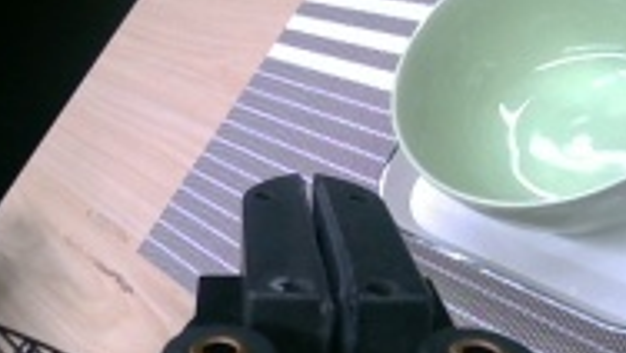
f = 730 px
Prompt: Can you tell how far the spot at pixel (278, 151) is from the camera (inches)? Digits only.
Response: 16.7

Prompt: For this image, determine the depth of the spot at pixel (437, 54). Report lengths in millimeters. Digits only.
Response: 316

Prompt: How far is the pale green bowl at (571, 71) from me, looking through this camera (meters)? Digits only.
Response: 0.325

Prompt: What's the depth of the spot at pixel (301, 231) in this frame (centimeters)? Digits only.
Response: 9.4

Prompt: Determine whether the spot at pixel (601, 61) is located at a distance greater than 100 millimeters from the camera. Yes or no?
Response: yes

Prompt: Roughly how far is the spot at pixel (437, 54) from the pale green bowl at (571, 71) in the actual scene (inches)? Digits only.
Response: 2.3

